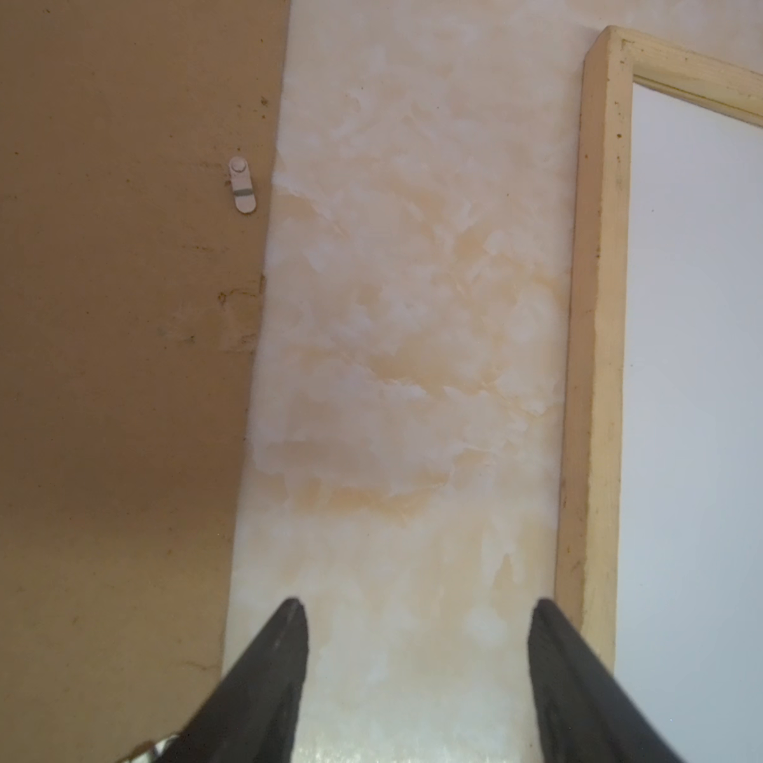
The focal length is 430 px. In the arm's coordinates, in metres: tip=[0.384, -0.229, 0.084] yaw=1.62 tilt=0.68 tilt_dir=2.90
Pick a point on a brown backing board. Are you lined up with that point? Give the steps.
Brown backing board: pixel (18, 331)
Going straight down, the gripper lands at: (367, 559)
Offset right in the picture ≈ -0.124 m
Offset up in the picture ≈ 0.078 m
Picture right, in the arm's axes = (cos(yaw), sin(yaw)) = (cos(1.62), sin(1.62)) = (-0.049, 0.999)
Picture up, in the arm's axes = (-sin(yaw), cos(yaw)) = (-0.999, -0.049)
Move = offset right × picture right + offset up × picture up = -0.124 × (-0.049, 0.999) + 0.078 × (-0.999, -0.049) = (-0.072, -0.128) m
New position = tip + move = (0.384, -0.229) + (-0.072, -0.128) = (0.312, -0.357) m
Length of the move = √((-0.072)² + (-0.128)²) = 0.147 m
Lined up (within 0.02 m)? 0.147 ≥ 0.02, so no
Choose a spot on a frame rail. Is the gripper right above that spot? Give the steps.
Frame rail: pixel (591, 331)
Going straight down, the gripper lands at: (367, 559)
Offset right in the picture ≈ 0.092 m
Offset up in the picture ≈ 0.086 m
Picture right, in the arm's axes = (cos(yaw), sin(yaw)) = (cos(1.62), sin(1.62)) = (-0.049, 0.999)
Picture up, in the arm's axes = (-sin(yaw), cos(yaw)) = (-0.999, -0.049)
Move = offset right × picture right + offset up × picture up = 0.092 × (-0.049, 0.999) + 0.086 × (-0.999, -0.049) = (-0.090, 0.088) m
New position = tip + move = (0.384, -0.229) + (-0.090, 0.088) = (0.294, -0.141) m
Length of the move = √((-0.090)² + 0.088²) = 0.126 m
Lined up (within 0.02 m)? 0.126 ≥ 0.02, so no
